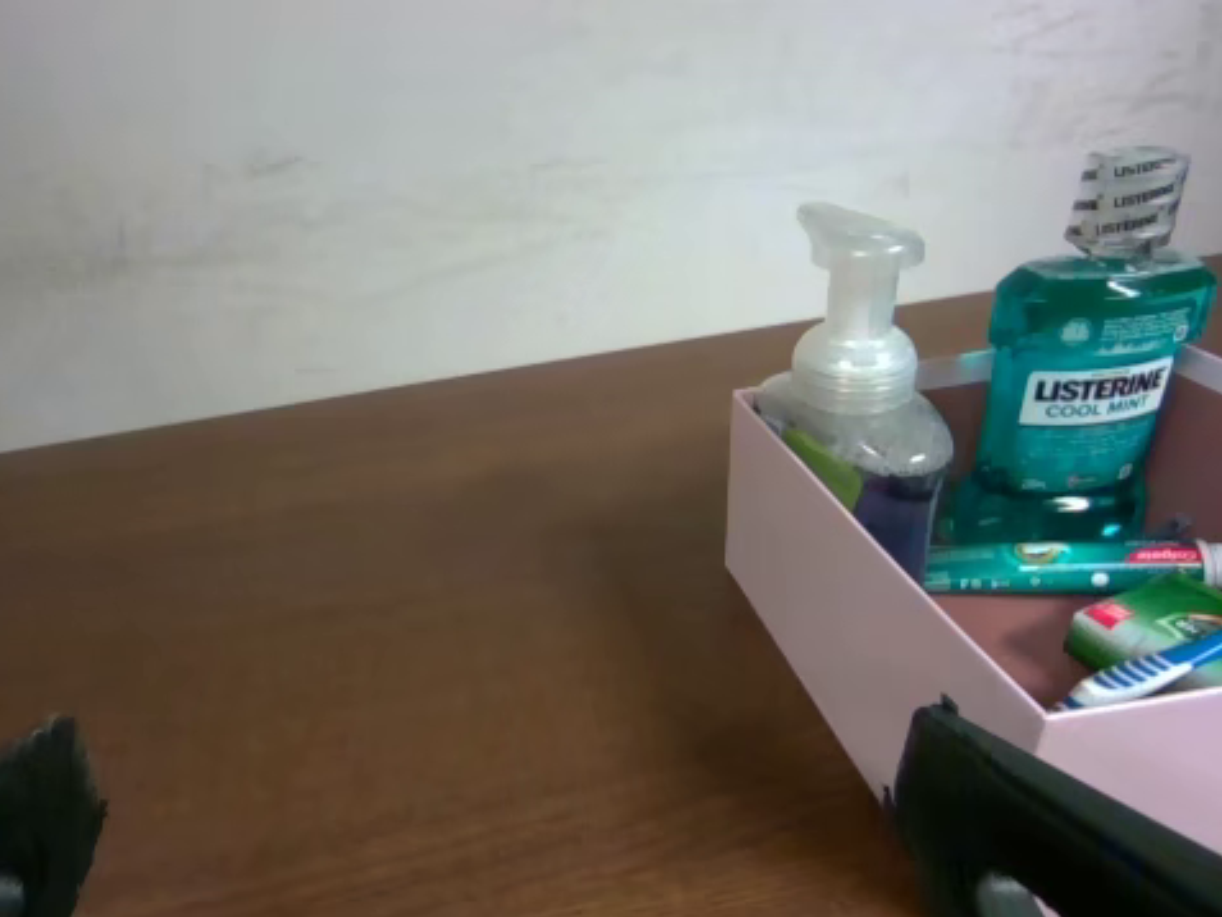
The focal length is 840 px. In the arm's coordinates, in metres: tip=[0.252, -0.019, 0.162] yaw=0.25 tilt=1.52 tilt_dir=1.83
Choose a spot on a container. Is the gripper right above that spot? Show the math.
Container: at (1202, 756)
Where the gripper would land: below the image
Gap right in the image: about 0.163 m
Gap up in the image: about 0.075 m
Image right, in the arm's axes = (cos(yaw), sin(yaw)) = (cos(0.25), sin(0.25)) = (0.969, 0.247)
Image up, in the arm's axes = (-sin(yaw), cos(yaw)) = (-0.247, 0.969)
Move = gap right * image right + gap up * image up = 0.163 * (0.969, 0.247) + 0.075 * (-0.247, 0.969) = (0.139, 0.113) m
Target = tip + move = (0.252, -0.019) + (0.139, 0.113) = (0.391, 0.094) m
Length of the move = sqrt(0.139^2 + 0.113^2) = 0.179 m
Lined up (within 0.02 m)? 0.179 >= 0.02, so no
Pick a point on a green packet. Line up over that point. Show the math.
Green packet: at (1174, 610)
Where the gripper would land: below the image
Gap right in the image: about 0.235 m
Gap up in the image: about 0.173 m
Image right, in the arm's axes = (cos(yaw), sin(yaw)) = (cos(0.25), sin(0.25)) = (0.969, 0.247)
Image up, in the arm's axes = (-sin(yaw), cos(yaw)) = (-0.247, 0.969)
Move = gap right * image right + gap up * image up = 0.235 * (0.969, 0.247) + 0.173 * (-0.247, 0.969) = (0.185, 0.226) m
Target = tip + move = (0.252, -0.019) + (0.185, 0.226) = (0.437, 0.207) m
Length of the move = sqrt(0.185^2 + 0.226^2) = 0.292 m
Lined up before moving (within 0.02 m)? 0.292 >= 0.02, so no
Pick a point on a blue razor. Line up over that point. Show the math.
Blue razor: at (1146, 674)
Where the gripper would land: below the image
Gap right in the image: about 0.202 m
Gap up in the image: about 0.139 m
Image right, in the arm's axes = (cos(yaw), sin(yaw)) = (cos(0.25), sin(0.25)) = (0.969, 0.247)
Image up, in the arm's axes = (-sin(yaw), cos(yaw)) = (-0.247, 0.969)
Move = gap right * image right + gap up * image up = 0.202 * (0.969, 0.247) + 0.139 * (-0.247, 0.969) = (0.161, 0.185) m
Target = tip + move = (0.252, -0.019) + (0.161, 0.185) = (0.413, 0.166) m
Length of the move = sqrt(0.161^2 + 0.185^2) = 0.245 m
Lined up before moving (within 0.02 m)? 0.245 >= 0.02, so no
